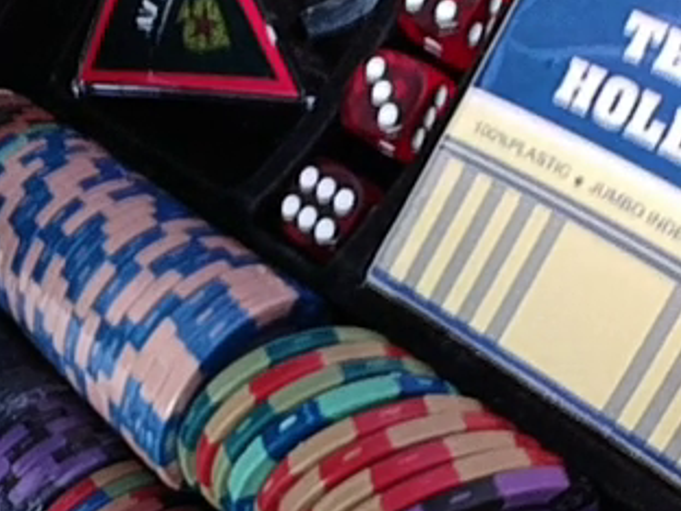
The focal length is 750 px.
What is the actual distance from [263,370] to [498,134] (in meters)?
0.050

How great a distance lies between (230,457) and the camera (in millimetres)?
103

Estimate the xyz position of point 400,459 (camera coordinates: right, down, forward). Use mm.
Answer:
(8, 26, 93)

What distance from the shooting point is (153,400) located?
0.352 feet

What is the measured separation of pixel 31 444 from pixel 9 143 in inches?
2.45

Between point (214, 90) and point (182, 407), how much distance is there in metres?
0.071

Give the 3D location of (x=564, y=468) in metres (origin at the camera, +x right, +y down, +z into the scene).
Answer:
(0.030, 0.028, 0.094)

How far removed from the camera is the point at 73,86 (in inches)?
6.61

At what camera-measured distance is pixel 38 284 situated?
0.124m

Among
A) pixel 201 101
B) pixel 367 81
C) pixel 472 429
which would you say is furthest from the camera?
pixel 201 101

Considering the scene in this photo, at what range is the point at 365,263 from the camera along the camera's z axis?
12.0cm

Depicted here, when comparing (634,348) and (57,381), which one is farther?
(57,381)

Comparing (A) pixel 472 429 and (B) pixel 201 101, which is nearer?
(A) pixel 472 429

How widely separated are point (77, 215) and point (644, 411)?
98 mm

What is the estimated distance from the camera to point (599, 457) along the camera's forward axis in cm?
9.6

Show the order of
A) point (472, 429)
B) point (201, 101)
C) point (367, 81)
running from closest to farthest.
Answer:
1. point (472, 429)
2. point (367, 81)
3. point (201, 101)

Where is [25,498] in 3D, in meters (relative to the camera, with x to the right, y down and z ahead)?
(-0.055, 0.042, 0.118)

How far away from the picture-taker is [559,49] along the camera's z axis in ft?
0.355

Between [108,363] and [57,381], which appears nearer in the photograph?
[108,363]

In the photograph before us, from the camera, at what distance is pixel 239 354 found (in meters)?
0.109

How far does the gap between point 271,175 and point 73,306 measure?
0.043m

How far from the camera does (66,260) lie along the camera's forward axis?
122 millimetres
